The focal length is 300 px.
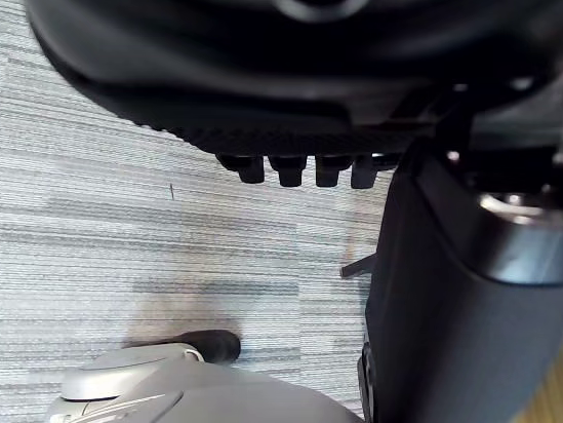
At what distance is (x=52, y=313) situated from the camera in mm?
486

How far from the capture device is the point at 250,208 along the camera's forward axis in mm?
616

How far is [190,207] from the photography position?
1.920ft

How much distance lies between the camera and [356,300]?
62.1 cm

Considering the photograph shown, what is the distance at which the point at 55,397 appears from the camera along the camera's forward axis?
453 millimetres

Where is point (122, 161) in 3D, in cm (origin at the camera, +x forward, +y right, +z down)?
(57.7, -27.9, -8.7)

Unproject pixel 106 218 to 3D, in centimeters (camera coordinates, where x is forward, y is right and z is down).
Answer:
(54.3, -29.2, 1.2)

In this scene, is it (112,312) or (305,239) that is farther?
(305,239)

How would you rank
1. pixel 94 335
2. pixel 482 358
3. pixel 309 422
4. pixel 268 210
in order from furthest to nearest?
pixel 268 210 → pixel 94 335 → pixel 309 422 → pixel 482 358

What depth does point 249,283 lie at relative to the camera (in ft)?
1.884

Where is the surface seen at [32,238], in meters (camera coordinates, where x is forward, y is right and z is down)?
(0.508, -0.383, 0.043)

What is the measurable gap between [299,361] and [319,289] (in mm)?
139

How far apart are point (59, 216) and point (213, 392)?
1.788ft

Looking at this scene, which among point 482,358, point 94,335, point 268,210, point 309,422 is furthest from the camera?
point 268,210

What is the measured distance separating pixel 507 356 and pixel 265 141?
56 mm

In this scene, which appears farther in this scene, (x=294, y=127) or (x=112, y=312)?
(x=112, y=312)

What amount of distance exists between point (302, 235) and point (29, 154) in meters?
0.481

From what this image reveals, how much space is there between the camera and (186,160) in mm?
610

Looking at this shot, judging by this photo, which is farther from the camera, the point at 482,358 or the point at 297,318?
the point at 297,318

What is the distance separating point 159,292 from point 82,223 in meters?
0.166

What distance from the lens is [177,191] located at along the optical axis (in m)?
0.588

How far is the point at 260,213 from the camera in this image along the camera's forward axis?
620 mm

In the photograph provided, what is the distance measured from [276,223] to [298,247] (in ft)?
0.223
